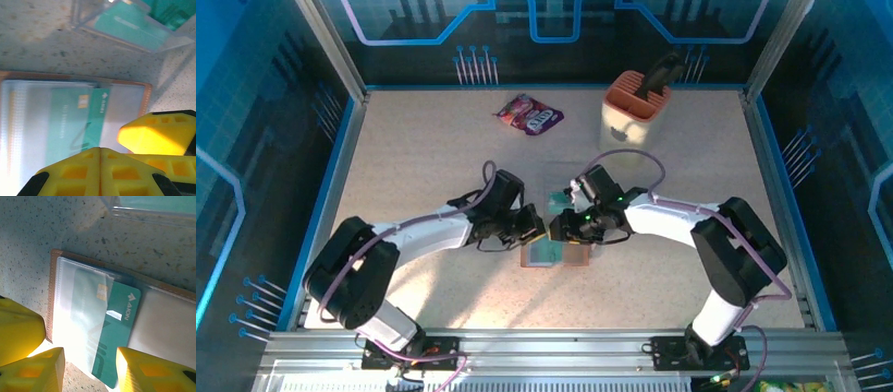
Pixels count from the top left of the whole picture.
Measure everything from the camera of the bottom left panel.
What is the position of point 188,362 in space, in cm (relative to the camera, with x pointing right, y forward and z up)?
(5.0, 8.9, -3.7)

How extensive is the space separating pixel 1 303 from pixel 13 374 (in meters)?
0.051

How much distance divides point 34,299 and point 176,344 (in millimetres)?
160

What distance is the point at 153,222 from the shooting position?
9.6 centimetres

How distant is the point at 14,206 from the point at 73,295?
13.3 centimetres

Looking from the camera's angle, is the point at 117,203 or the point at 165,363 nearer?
the point at 165,363

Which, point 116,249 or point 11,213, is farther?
point 11,213

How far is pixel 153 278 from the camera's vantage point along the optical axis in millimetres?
104

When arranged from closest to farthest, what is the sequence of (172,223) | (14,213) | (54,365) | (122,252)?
1. (54,365)
2. (172,223)
3. (122,252)
4. (14,213)

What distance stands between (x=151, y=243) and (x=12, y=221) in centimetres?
16.8

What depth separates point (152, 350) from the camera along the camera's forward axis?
101 mm

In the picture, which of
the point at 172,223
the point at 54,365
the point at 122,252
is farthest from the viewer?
the point at 122,252

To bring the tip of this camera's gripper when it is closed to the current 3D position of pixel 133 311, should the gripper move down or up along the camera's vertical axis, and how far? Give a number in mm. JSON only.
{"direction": "up", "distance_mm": 25}

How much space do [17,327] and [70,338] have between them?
0.075 metres

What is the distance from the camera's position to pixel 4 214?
191mm

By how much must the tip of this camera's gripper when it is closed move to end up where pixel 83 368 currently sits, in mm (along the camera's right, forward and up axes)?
(-9, 51, -32)

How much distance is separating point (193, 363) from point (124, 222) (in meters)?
0.093

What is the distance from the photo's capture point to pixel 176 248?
93 mm

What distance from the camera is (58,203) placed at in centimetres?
13.6

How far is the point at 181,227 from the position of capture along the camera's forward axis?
0.089 m

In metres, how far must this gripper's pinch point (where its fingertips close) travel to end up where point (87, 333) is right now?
0.036

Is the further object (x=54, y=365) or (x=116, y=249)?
(x=116, y=249)

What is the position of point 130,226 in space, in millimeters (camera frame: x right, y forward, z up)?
(21, 105, 44)

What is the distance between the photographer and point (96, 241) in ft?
0.400

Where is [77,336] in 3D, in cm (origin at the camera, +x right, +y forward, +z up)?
(-1.8, 13.8, -3.7)

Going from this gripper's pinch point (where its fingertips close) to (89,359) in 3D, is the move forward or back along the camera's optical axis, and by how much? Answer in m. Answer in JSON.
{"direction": "forward", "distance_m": 0.042}

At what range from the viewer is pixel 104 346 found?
0.396 feet
